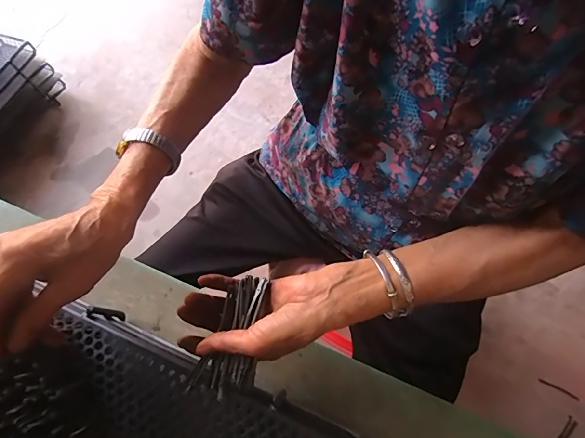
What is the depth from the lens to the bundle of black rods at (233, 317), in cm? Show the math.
Edges: (268, 279), (214, 392)
Actual size parallel to the image plane: about 11.8 cm
Size in pixels = sqrt((268 - 214)^2 + (392 - 279)^2) = 125 px
Focal length: about 360 px
Distance = focal length * actual size / size in pixels = 360 * 11.8 / 125 = 34.0 cm
